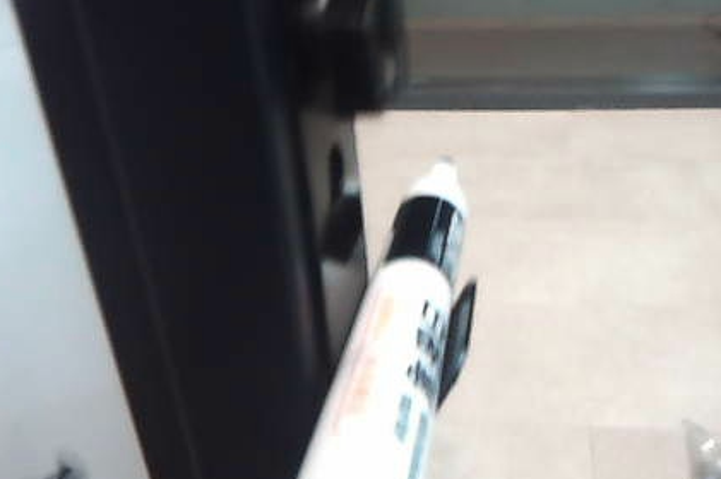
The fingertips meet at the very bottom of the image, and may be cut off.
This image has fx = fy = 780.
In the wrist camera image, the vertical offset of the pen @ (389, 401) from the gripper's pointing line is 0.2 cm up.
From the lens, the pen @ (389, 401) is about 10.3 cm away.
